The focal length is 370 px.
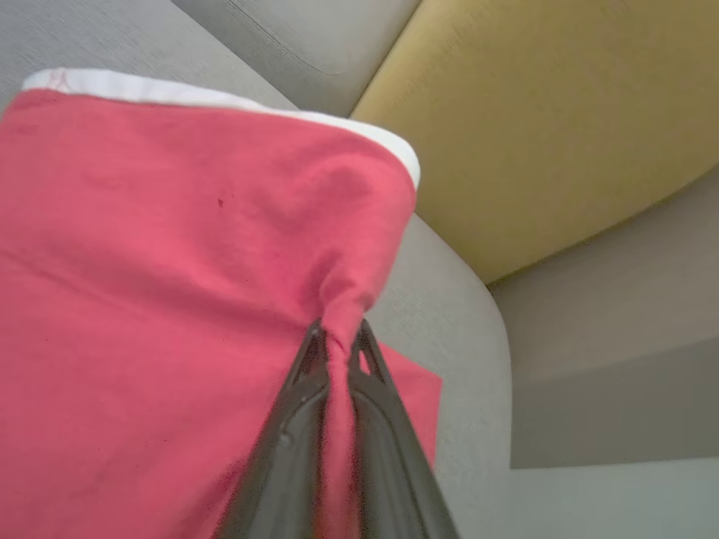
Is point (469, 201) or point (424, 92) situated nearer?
point (424, 92)

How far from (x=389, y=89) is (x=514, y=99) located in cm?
13.1

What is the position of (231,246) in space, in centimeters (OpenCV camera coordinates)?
(-5.9, -1.0, 16.8)

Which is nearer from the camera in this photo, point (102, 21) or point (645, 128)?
point (102, 21)

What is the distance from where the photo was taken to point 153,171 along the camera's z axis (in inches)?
7.17

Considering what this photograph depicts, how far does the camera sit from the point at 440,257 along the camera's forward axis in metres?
0.445

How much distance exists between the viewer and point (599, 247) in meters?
0.465

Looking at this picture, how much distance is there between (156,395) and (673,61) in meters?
0.453

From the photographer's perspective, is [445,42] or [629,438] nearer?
[445,42]

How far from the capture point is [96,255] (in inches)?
5.94

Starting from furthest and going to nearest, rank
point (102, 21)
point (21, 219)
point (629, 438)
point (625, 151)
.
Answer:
point (629, 438) → point (625, 151) → point (102, 21) → point (21, 219)

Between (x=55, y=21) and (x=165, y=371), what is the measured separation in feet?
0.849

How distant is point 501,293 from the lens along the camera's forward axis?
1.776 ft

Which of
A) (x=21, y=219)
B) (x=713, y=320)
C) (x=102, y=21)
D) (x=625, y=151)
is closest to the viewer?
(x=21, y=219)

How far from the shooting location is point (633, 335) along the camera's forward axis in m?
0.376

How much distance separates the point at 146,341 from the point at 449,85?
0.361 meters

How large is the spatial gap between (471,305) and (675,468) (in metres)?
0.339

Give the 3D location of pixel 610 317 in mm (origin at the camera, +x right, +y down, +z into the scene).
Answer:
(268, 52, 406)

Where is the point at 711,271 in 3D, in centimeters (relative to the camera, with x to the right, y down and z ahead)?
(32.8, 0.2, 35.5)

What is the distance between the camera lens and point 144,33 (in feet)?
0.949

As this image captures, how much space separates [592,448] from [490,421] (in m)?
0.239

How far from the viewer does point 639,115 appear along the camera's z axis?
0.356m

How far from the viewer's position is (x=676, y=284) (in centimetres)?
37.3
